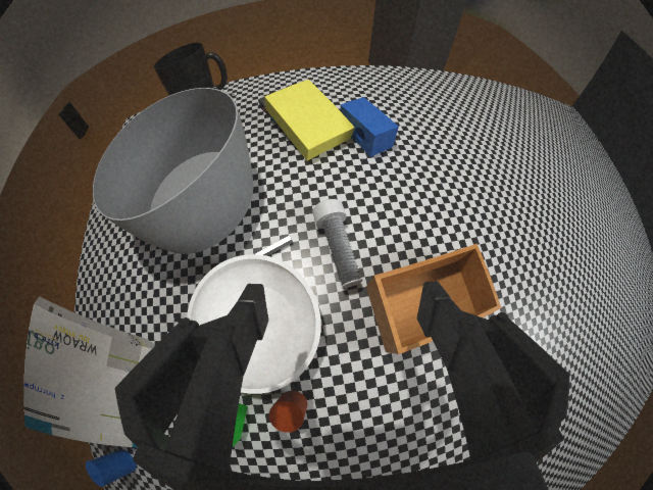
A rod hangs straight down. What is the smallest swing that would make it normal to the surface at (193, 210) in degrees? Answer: 88 deg
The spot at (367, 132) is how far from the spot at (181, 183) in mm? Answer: 242 mm
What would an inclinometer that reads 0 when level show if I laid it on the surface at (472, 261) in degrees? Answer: 90 deg
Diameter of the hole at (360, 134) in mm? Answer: 19 mm
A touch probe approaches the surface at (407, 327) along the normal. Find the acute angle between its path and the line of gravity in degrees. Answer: 0 deg
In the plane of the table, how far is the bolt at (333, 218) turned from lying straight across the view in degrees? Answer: 74 deg
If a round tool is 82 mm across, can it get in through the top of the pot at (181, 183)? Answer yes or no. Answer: yes
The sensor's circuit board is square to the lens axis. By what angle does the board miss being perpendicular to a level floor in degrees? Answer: 68 deg
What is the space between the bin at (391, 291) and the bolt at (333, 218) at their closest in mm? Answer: 6 mm
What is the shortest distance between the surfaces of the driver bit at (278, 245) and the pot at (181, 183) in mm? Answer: 39 mm
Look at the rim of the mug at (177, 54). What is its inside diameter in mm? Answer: 79 mm
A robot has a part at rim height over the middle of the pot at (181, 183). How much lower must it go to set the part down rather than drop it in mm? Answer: 99 mm
